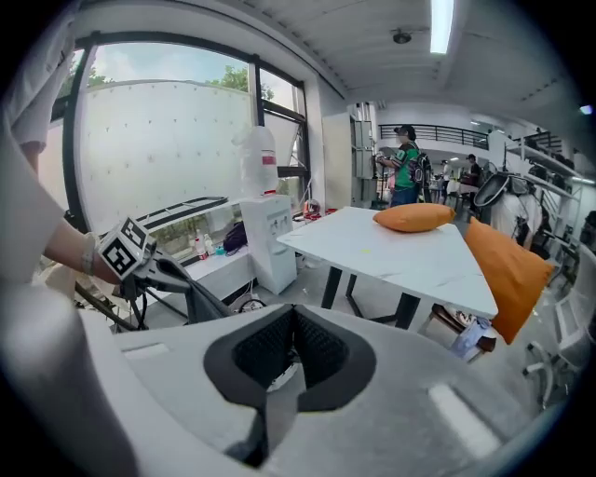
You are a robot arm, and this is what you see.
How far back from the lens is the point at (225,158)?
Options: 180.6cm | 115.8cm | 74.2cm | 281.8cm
115.8cm

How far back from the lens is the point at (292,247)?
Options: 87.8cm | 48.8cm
48.8cm

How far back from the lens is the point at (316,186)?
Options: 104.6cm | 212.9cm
212.9cm

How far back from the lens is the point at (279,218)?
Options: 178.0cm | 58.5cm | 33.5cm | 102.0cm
102.0cm

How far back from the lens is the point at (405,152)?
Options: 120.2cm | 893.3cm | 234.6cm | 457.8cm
120.2cm

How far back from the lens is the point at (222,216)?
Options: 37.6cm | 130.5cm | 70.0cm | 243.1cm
130.5cm

